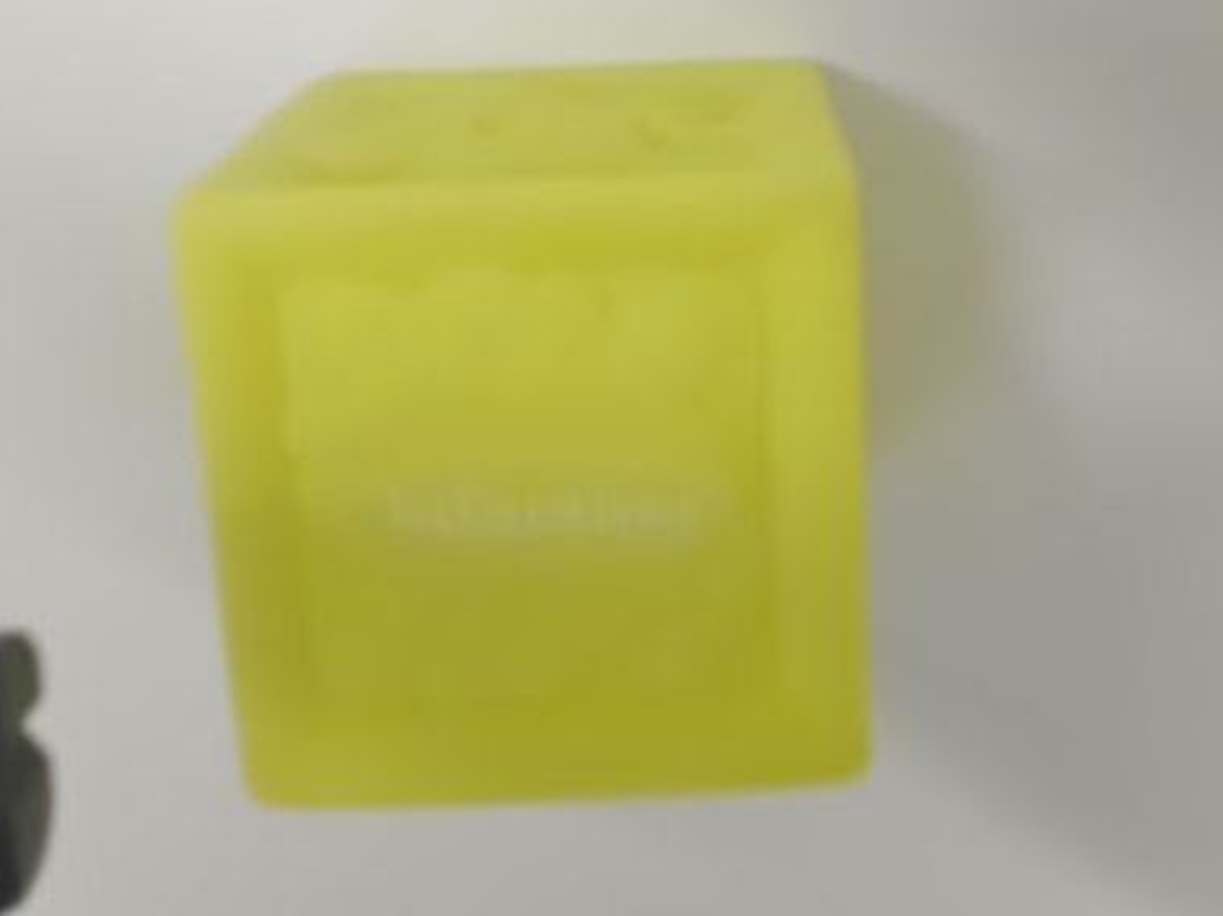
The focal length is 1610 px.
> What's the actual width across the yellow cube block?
55 mm.
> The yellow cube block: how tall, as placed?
52 mm.
